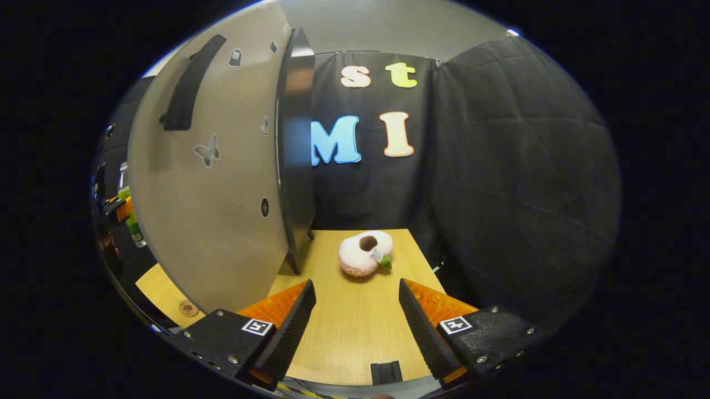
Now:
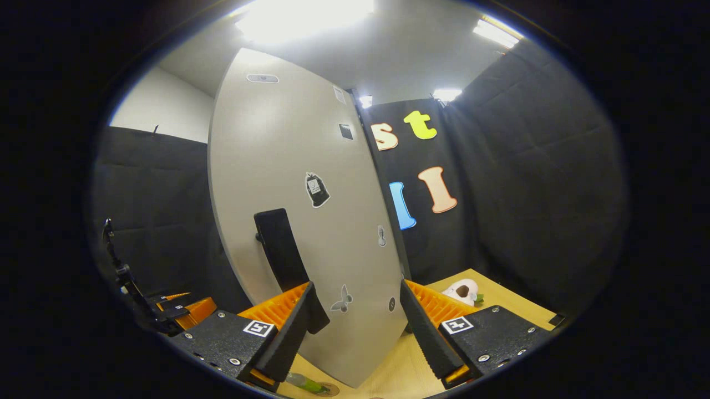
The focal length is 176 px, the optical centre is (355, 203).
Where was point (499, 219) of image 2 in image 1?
[457, 184]
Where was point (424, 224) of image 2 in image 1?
[369, 163]
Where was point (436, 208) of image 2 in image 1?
[388, 151]
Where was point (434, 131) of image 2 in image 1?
[414, 82]
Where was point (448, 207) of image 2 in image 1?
[402, 153]
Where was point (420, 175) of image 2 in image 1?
[382, 116]
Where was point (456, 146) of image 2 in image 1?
[434, 101]
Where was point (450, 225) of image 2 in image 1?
[399, 173]
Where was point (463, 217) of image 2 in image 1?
[417, 169]
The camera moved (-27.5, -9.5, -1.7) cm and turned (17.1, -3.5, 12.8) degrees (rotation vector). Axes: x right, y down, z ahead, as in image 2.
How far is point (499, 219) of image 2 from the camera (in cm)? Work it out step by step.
Same point in image 1: (457, 184)
Lens distortion: too large to triangulate
Estimated depth ≈ 71.6 cm
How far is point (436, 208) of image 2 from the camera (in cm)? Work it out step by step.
Same point in image 1: (388, 151)
Lens distortion: too large to triangulate
Estimated depth ≈ 89.8 cm
